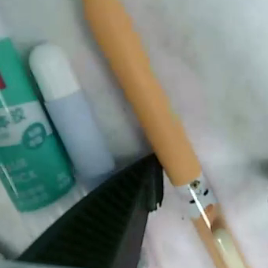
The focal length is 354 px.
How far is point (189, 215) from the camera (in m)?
0.13
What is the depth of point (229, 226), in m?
0.14
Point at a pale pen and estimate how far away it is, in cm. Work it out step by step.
Position in the image: (72, 110)
Edge pixels: (52, 123), (89, 106)
Size in pixels = √((89 - 52)² + (123 - 106)²) = 41 px
Actual size ≈ 1.2 cm
Distance = focal length · actual size / size in pixels = 354 · 1.2 / 41 = 10.4 cm
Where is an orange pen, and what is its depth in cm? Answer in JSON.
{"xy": [135, 83], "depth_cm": 11.0}
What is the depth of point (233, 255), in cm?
13.4
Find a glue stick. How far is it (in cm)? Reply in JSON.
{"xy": [1, 115], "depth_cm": 10.4}
